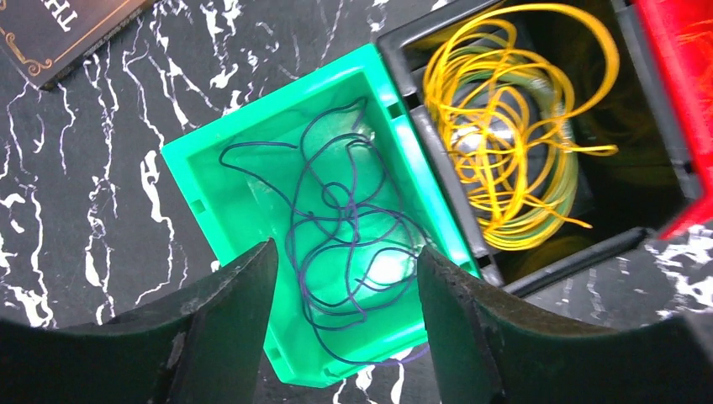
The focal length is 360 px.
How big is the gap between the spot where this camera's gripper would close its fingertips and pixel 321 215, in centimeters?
11.6

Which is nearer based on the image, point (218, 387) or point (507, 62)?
point (218, 387)

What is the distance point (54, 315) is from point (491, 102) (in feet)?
1.178

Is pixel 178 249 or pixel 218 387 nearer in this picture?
pixel 218 387

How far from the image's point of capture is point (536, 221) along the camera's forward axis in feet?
0.805

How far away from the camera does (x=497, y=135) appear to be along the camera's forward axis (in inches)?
9.64

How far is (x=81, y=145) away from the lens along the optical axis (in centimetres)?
26.4

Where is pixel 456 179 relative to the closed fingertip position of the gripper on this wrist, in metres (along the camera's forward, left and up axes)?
(0.032, -0.056, 0.031)

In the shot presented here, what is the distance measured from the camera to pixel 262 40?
252 mm

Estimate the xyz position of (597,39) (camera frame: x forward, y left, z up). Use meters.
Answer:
(0.182, -0.126, 0.084)

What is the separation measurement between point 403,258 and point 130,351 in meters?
0.226

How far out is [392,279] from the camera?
0.879 feet

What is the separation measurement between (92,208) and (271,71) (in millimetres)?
169

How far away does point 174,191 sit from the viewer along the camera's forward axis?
0.877ft

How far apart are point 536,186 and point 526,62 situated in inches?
3.25

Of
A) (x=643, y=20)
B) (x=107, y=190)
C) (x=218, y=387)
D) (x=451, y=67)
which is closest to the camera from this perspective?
(x=218, y=387)

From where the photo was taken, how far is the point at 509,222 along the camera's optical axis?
0.247 meters

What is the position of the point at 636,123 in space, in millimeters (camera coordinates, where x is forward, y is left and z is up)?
(188, -150, 43)

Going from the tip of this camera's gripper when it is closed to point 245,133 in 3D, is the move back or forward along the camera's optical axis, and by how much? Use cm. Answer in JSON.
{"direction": "forward", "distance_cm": 4.5}

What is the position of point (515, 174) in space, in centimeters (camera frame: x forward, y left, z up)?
(25.0, -11.4, 2.1)

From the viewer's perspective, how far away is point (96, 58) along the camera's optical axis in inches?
10.09

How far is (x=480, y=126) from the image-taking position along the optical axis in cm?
23.7

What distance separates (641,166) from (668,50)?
0.059m

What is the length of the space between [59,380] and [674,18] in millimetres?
254

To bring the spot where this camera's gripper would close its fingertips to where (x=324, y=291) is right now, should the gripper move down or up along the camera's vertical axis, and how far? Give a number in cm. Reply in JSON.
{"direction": "down", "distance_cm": 4.6}

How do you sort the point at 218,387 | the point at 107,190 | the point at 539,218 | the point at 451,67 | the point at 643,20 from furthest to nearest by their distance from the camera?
the point at 107,190, the point at 539,218, the point at 451,67, the point at 643,20, the point at 218,387

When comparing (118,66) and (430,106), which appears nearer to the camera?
(430,106)
